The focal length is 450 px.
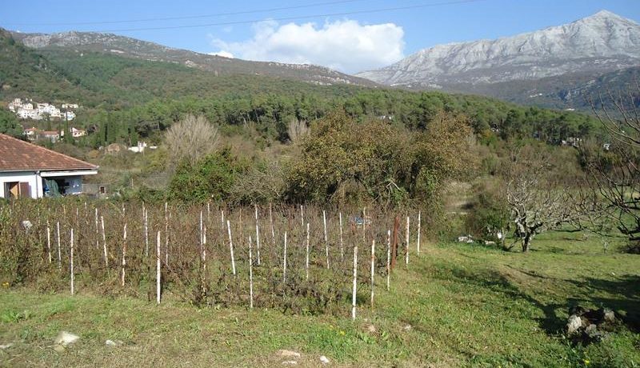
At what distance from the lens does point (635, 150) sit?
807cm

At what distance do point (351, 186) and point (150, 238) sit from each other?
883cm

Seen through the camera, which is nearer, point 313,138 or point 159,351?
point 159,351

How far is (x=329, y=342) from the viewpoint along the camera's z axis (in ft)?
18.3

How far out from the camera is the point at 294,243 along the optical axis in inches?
394

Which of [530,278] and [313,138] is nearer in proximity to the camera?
[530,278]

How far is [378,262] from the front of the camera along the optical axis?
11.0 metres

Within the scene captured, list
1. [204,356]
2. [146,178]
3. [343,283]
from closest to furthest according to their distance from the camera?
1. [204,356]
2. [343,283]
3. [146,178]

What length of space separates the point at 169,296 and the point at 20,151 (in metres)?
18.2

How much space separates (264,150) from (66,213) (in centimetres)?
2833

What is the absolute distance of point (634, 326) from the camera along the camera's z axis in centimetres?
673

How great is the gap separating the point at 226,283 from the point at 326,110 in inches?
1599

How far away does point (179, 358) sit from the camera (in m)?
5.01

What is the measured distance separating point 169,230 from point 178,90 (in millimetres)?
66390

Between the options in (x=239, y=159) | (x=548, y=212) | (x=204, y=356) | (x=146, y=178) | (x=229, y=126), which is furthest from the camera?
(x=229, y=126)

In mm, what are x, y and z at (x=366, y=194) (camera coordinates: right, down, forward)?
(1727, 406, 17047)

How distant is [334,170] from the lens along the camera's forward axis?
16516 mm

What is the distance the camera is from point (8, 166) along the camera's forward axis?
19531mm

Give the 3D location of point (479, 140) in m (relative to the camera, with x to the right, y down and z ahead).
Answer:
(14.56, -3.98, 41.41)

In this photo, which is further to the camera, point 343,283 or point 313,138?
point 313,138

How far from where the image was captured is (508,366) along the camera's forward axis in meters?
5.25

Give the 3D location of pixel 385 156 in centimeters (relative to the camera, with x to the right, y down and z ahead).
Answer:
(246, -104, 1714)

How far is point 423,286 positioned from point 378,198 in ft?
25.5
